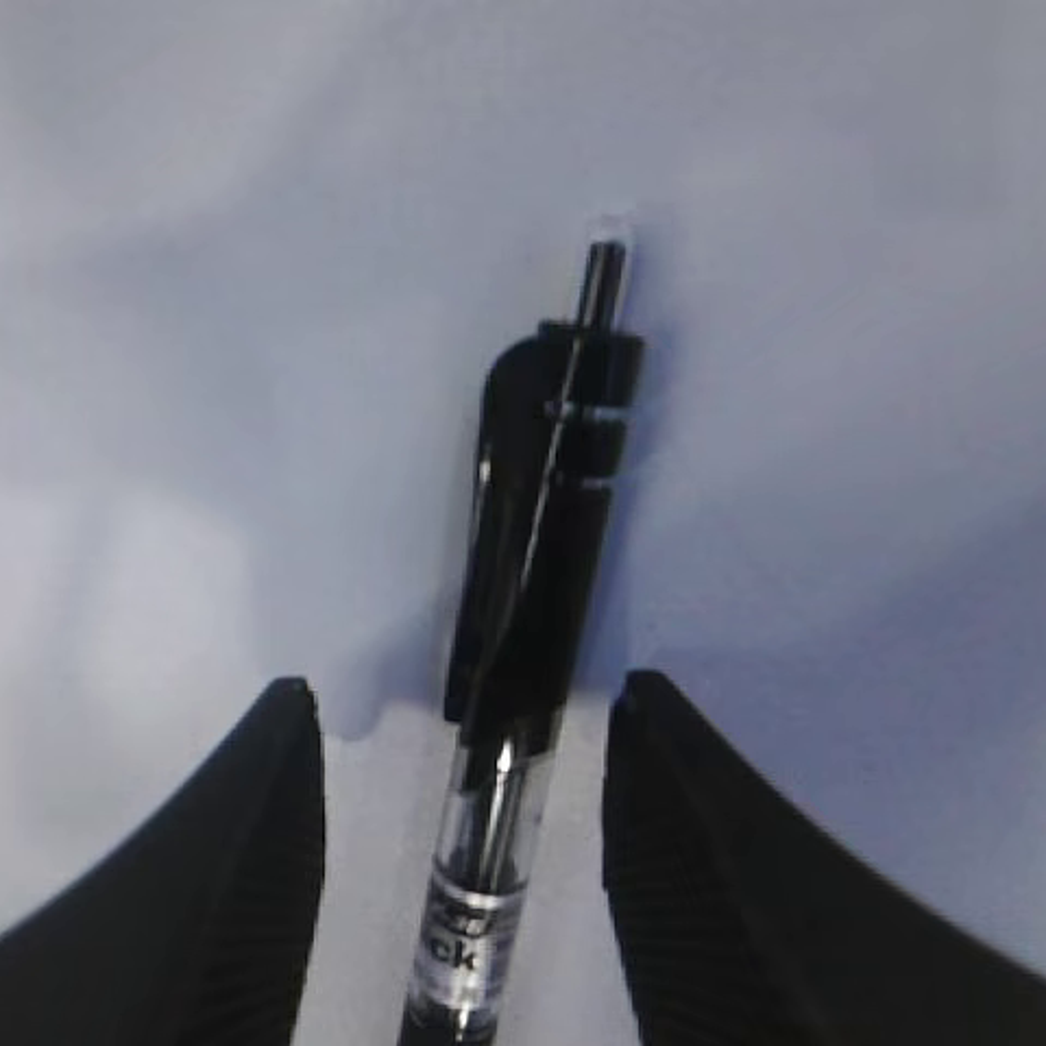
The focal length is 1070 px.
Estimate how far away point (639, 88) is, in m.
0.114
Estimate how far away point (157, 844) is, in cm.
8.3
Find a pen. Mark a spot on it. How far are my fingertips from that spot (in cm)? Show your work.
Where the fingertips would meet: pixel (456, 705), depth ≈ 12.1 cm
Pen: pixel (526, 654), depth ≈ 11.9 cm
Ahead = object depth - fingertip depth = 11.9 - 12.1 = -0.2 cm
Right of the fingertips ≈ 0.8 cm
Down from the fingertips ≈ -0.6 cm
Total distance = sqrt(ahead^2 + right^2 + down^2) = sqrt((-0.2)^2 + 0.8^2 + (-0.6)^2) = 1.0 cm
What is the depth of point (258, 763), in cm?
9.5
